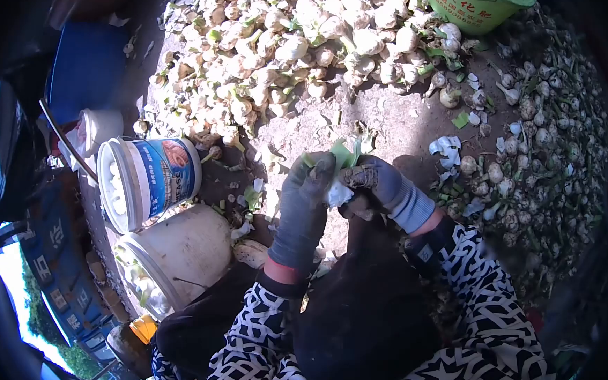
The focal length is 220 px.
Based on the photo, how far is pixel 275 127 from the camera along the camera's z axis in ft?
1.901

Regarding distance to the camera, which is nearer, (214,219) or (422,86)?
(422,86)

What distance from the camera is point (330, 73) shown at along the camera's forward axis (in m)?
0.492

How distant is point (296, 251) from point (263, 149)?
391 millimetres

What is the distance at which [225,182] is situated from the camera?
67.4 centimetres

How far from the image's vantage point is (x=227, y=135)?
0.576 m

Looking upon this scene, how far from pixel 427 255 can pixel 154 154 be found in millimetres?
672

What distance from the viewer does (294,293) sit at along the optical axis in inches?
11.34

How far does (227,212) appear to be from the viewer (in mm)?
706

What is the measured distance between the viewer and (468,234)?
9.82 inches

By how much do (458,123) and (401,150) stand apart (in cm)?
18.8

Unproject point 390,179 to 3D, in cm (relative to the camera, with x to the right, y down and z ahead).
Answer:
(10.8, -1.2, 25.5)

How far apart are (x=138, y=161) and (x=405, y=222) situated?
628mm

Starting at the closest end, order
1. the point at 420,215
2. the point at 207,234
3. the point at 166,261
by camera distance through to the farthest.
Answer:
the point at 420,215, the point at 166,261, the point at 207,234

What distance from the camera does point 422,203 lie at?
0.894 ft

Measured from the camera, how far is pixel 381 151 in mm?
520

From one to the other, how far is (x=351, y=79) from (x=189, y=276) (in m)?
0.642

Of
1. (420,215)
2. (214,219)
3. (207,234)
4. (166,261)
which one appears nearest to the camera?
(420,215)

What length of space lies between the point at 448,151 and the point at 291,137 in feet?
1.391

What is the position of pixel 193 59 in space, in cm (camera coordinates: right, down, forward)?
(-35.3, -41.0, 52.0)

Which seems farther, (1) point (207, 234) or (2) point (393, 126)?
(1) point (207, 234)

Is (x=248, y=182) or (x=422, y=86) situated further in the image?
(x=248, y=182)

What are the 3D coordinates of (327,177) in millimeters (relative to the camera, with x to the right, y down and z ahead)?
(28, -15, 260)
